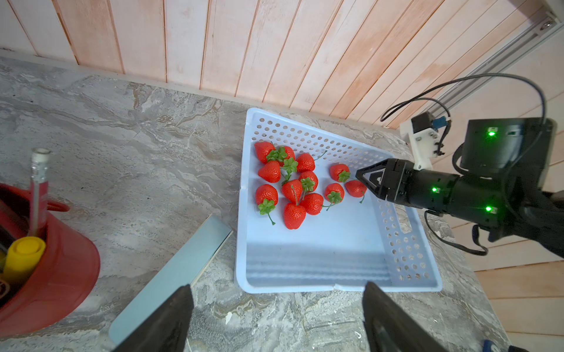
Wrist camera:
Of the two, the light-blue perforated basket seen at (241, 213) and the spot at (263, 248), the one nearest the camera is the light-blue perforated basket seen at (241, 213).
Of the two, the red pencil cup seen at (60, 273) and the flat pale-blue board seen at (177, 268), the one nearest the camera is the red pencil cup.
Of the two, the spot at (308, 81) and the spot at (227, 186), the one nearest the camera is the spot at (227, 186).
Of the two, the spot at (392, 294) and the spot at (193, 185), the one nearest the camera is the spot at (193, 185).
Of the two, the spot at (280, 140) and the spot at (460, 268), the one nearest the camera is the spot at (280, 140).
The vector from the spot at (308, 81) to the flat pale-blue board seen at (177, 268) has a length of 44.3 cm.
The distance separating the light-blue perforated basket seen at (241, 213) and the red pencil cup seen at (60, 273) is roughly 15.3 cm.
